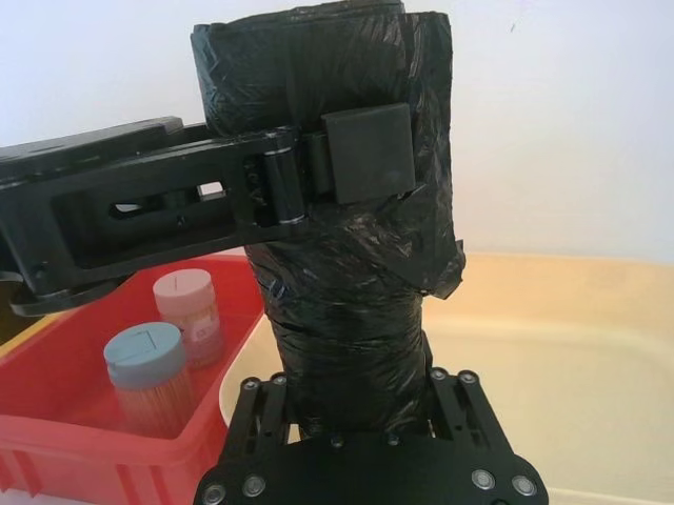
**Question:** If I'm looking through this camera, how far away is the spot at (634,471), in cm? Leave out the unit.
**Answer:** 27.3

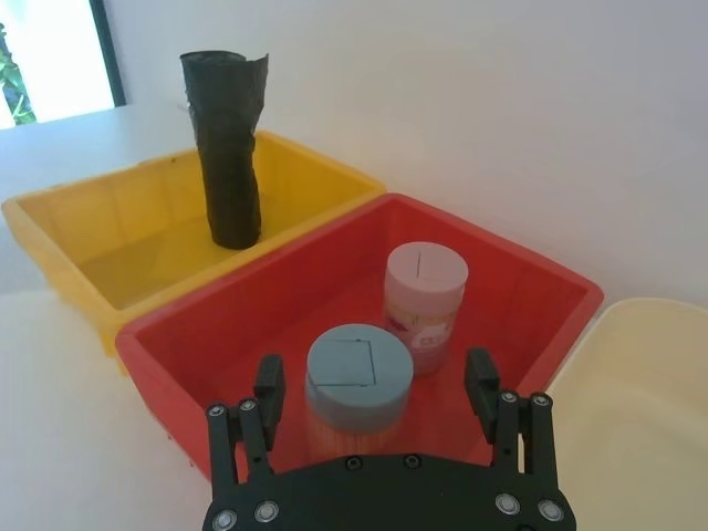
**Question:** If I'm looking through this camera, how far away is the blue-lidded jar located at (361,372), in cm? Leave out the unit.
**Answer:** 19.9

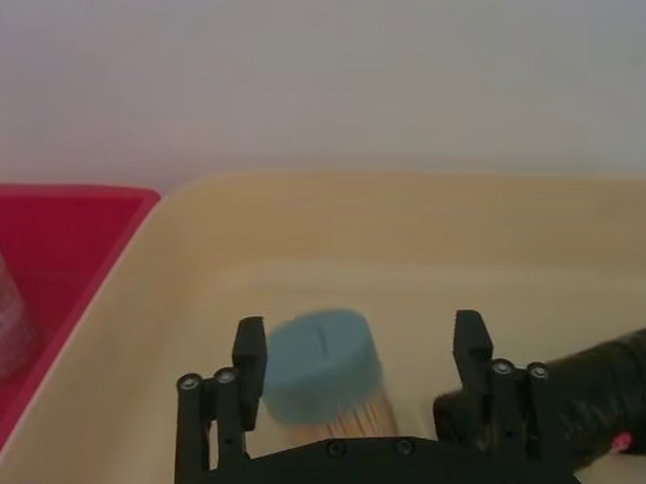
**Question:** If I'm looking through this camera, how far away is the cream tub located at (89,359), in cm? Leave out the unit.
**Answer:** 23.6

